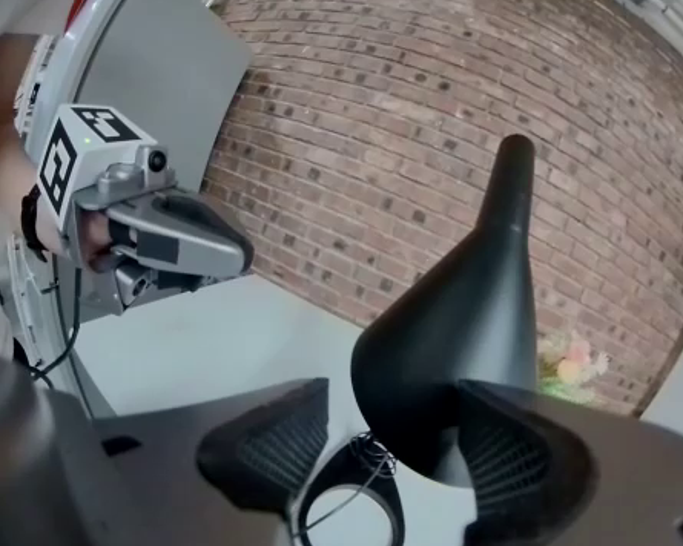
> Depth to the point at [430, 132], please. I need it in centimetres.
58.5 centimetres
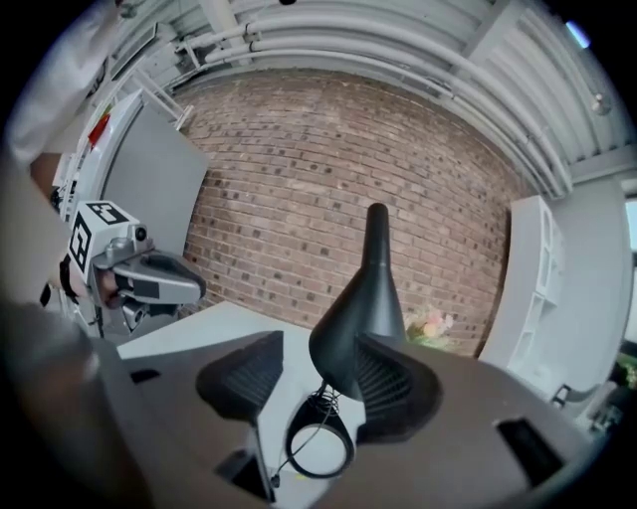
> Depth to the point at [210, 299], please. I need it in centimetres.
75.7 centimetres
